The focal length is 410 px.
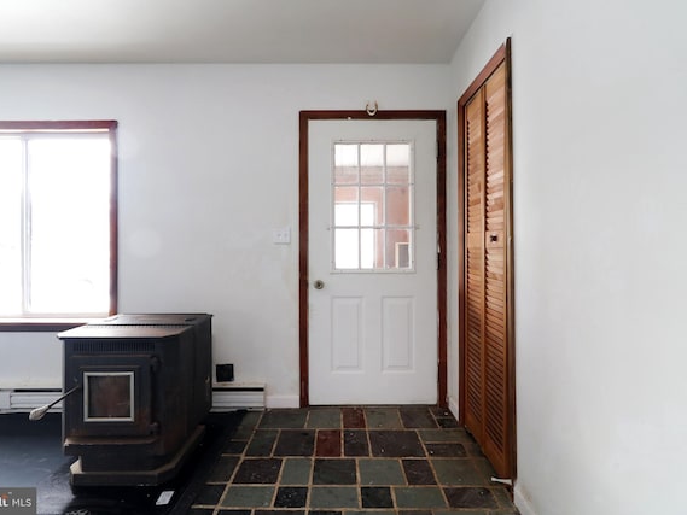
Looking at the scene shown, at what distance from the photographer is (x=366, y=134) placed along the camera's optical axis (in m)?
2.97

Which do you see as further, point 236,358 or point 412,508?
point 236,358

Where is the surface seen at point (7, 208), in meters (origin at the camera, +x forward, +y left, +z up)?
(3.01, 2.49, 0.37)

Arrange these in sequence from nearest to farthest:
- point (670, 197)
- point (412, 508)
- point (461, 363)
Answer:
1. point (670, 197)
2. point (412, 508)
3. point (461, 363)

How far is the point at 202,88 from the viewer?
2.95 meters

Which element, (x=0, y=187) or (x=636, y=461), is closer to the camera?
(x=636, y=461)

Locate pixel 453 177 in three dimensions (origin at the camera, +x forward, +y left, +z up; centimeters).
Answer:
(288, -77, 56)

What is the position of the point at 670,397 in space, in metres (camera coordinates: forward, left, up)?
(1.00, -0.79, -0.34)

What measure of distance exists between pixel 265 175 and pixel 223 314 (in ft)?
3.44

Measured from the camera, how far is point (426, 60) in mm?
2926

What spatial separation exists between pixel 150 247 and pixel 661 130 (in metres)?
2.93

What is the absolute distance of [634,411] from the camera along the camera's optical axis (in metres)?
1.12

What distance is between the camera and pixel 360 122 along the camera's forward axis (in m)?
2.97

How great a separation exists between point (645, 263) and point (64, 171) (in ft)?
11.6

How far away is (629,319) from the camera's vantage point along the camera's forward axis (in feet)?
3.74

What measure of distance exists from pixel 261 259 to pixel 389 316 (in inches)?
40.1

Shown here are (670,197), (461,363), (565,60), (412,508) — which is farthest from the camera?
(461,363)

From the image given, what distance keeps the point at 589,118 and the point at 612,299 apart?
0.58m

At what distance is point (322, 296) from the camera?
2983 mm

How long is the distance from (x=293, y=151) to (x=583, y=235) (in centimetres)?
208

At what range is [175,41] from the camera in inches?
103

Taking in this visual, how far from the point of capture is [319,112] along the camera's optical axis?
2.95m

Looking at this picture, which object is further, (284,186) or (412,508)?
(284,186)
